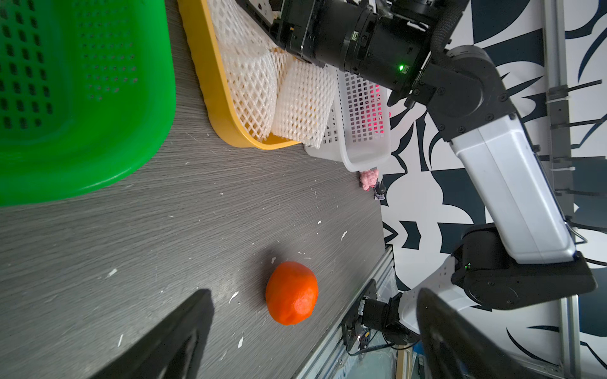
If this photo were flipped left-to-right, on which side would the green basket at x=87, y=76 appear, left or right?
right
The green basket at x=87, y=76 would vanish from the frame earliest under a pan in which direction, left or right?
right
